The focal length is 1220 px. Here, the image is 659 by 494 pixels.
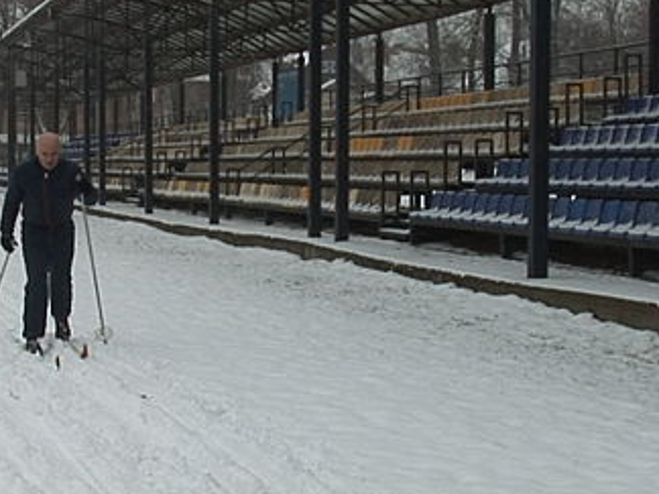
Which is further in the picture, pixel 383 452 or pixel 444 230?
pixel 444 230

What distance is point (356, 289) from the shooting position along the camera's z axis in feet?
48.3

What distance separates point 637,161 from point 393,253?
369cm

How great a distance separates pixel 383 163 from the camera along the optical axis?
23.0 metres

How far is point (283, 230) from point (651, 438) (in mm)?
15205

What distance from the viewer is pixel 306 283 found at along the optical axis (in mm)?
15520

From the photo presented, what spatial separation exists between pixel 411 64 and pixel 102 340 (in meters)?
64.5

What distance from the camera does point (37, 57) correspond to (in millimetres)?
47747

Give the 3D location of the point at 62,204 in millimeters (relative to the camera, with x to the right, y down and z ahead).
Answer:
(-2288, -366, 10562)

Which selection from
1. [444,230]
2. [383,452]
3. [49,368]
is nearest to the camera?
[383,452]

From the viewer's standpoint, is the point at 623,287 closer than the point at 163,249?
Yes

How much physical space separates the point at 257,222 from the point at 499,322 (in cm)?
1396

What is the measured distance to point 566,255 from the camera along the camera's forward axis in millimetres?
16004

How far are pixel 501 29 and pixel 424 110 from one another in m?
38.5

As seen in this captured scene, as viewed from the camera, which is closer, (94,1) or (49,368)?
(49,368)

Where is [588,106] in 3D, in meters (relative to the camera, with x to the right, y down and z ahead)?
(4.41, -2.39, 20.58)

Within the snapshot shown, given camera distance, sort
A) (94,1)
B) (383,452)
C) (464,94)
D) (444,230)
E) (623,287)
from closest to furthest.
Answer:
(383,452) < (623,287) < (444,230) < (464,94) < (94,1)

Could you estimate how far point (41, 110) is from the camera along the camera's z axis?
74.7m

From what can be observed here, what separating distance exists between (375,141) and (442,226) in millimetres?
7493

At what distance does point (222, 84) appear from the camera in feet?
148

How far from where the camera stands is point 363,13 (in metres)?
29.4

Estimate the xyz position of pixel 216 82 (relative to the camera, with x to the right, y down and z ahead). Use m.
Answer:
(-2.24, -3.27, 24.34)

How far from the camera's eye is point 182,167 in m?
35.6
